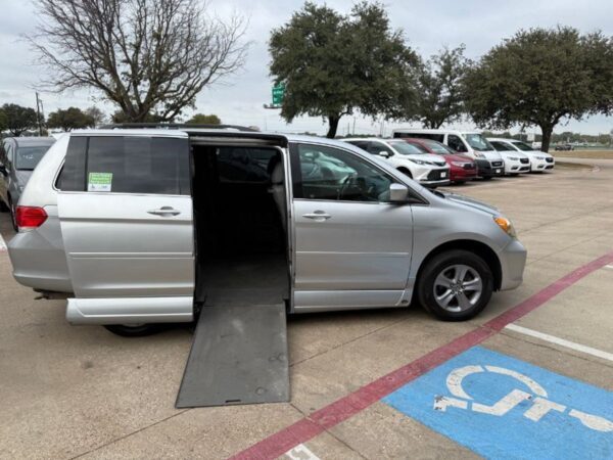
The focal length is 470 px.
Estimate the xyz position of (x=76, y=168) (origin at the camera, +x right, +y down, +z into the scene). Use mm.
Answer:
(-1794, -481, 3623)

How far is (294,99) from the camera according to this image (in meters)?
27.2

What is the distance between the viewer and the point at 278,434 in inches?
108

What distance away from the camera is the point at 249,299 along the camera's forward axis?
4.22 m

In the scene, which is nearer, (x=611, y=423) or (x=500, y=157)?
(x=611, y=423)

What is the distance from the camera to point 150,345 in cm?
389

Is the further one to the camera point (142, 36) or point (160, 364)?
point (142, 36)

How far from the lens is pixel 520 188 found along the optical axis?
16297 millimetres

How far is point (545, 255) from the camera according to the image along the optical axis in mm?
6816

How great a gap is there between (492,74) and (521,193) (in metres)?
15.7

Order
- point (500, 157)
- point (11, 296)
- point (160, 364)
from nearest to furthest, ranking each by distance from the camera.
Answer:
1. point (160, 364)
2. point (11, 296)
3. point (500, 157)

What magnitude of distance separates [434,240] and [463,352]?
0.97 meters

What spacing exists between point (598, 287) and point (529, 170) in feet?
60.9

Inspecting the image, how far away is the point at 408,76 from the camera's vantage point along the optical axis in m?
27.6

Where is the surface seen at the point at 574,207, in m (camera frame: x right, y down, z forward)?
(6.82, -0.58, 11.83)

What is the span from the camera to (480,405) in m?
3.02

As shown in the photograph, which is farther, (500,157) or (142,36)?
(500,157)

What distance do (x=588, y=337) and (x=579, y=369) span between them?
672mm

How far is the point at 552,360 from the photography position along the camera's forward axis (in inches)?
142

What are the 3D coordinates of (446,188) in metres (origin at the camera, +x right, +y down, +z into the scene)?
(5.05, -1.49, 16.72)

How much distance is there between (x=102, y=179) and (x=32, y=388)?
158cm

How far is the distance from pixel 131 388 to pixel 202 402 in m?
0.58

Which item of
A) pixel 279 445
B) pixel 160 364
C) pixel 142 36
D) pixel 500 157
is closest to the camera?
pixel 279 445
